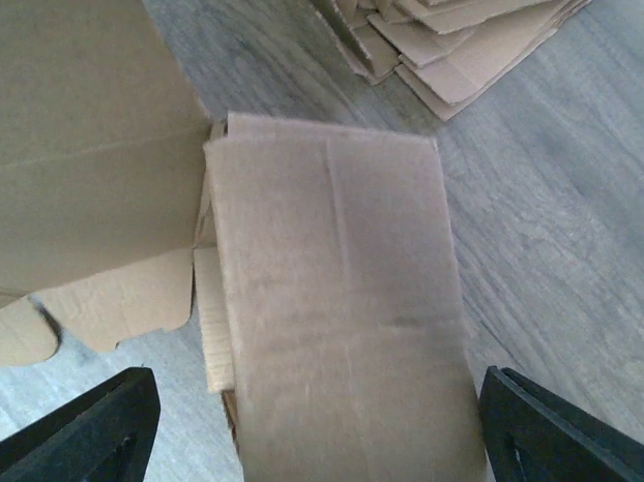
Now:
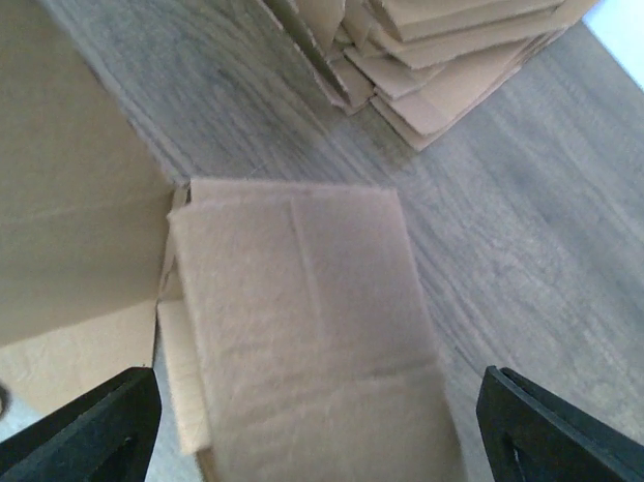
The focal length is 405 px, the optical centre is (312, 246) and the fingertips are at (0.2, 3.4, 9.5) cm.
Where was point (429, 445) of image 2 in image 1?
[445, 396]
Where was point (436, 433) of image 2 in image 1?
[454, 386]
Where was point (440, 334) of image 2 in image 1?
[465, 307]
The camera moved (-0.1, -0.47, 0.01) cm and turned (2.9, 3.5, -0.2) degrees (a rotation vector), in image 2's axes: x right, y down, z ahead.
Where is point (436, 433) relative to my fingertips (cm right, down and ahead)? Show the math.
Same point in image 1: (454, 386)
Lens distortion: small
Corrected for the turn = (454, 386) rotated by (-2.9, -3.5, 0.2) degrees = (429, 407)
Disparity in y = 407 - 433 = -26 px
Pixels from centre = 407 - 246 = 161 px
Depth = (focal length * move down - pixels from centre * move ahead) / disparity = (405 * (-0.47) - 161 * 0.01) / (-26) = (-190.35 - 1.61) / (-26) = -191.96 / (-26) = 7.4 cm
Right of the camera = (x - centre x) * depth / focal length = (436 - 312) * 7.4 / 405 = 2.3 cm
Down from the camera = (y - centre y) * depth / focal length = (433 - 246) * 7.4 / 405 = 3.4 cm
Offset = (right, down, depth) - fingertips = (2.3, 3.4, 7.4) - (0.2, 3.4, 9.5) = (2.1, 0.0, -2.1) cm
Between the fingers? maybe
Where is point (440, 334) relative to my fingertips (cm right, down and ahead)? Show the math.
Same point in image 1: (465, 307)
Lens distortion: small
Corrected for the turn = (465, 307) rotated by (-2.9, -3.5, 0.2) degrees = (438, 327)
Disparity in y = 327 - 334 = -7 px, too small to triangulate
Depth by eye ~ 30.2 cm
Right of the camera = (x - centre x) * depth / focal length = (440 - 312) * 30.2 / 405 = 9.5 cm
Down from the camera = (y - centre y) * depth / focal length = (334 - 246) * 30.2 / 405 = 6.6 cm
Offset = (right, down, depth) - fingertips = (9.5, 6.6, 30.2) - (0.2, 3.4, 9.5) = (9.3, 3.2, 20.7) cm
Between the fingers? no
